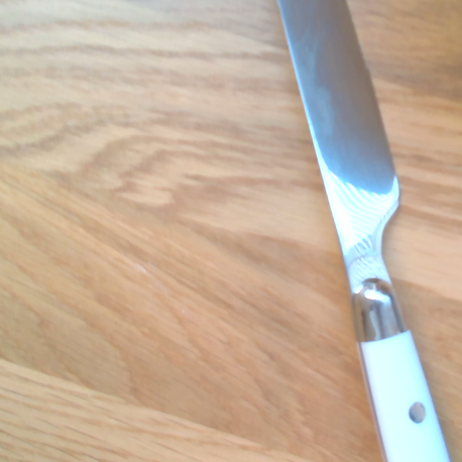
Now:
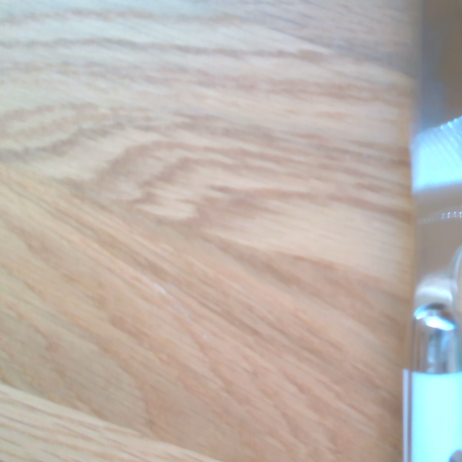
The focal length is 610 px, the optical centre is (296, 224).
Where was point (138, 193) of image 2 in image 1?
[119, 182]
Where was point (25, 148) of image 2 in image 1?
[17, 144]
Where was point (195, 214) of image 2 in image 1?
[171, 200]
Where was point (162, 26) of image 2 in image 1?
[139, 32]
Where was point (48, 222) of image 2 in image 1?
[39, 211]
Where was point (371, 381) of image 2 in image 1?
[334, 348]
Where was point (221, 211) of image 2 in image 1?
[195, 197]
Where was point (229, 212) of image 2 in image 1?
[202, 198]
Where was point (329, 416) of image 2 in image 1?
[297, 381]
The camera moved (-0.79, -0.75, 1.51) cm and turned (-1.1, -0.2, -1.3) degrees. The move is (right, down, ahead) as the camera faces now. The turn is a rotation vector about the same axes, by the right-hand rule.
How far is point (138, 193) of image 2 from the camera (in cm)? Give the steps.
Same point in image 1: (119, 182)
Lens distortion: small
Without the rotation = (119, 182) rotated by (1.1, 0.2, 1.3) degrees = (122, 166)
Shift in y = 166 − 193 = -27 px
Pixels from centre = 166 − 224 = -58 px
Depth = (focal length × move down − pixels from centre × move ahead) ÷ shift = (610 × (-0.75) − (-58) × 1.51) ÷ (-27) = (-457.5 − (-87.58)) ÷ (-27) = -369.92 ÷ (-27) = 13.7 cm
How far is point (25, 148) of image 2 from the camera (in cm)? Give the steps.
Same point in image 1: (17, 144)
Lens distortion: small
Without the rotation = (17, 144) rotated by (1.1, 0.2, 1.3) degrees = (21, 126)
Shift in y = 126 − 148 = -22 px
Pixels from centre = 126 − 224 = -98 px
Depth = (focal length × move down − pixels from centre × move ahead) ÷ shift = (610 × (-0.75) − (-98) × 1.51) ÷ (-22) = (-457.5 − (-147.98)) ÷ (-22) = -309.52 ÷ (-22) = 14.1 cm
